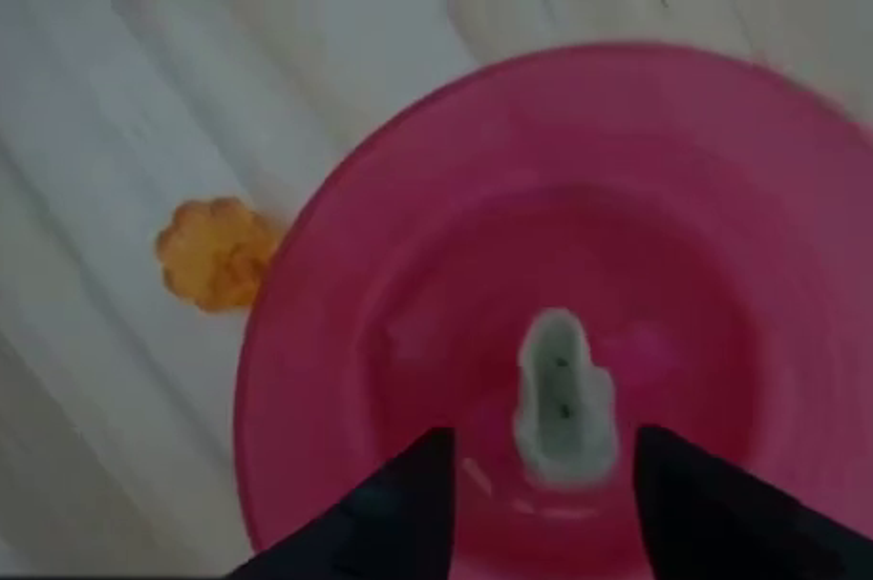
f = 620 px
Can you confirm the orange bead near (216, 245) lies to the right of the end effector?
no
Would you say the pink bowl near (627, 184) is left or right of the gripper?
right
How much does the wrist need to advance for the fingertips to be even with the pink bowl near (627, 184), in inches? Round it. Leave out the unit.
2
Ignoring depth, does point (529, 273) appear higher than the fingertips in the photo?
yes
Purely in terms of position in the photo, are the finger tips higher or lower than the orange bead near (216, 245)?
lower
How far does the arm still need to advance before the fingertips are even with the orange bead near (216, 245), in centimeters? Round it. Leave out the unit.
3
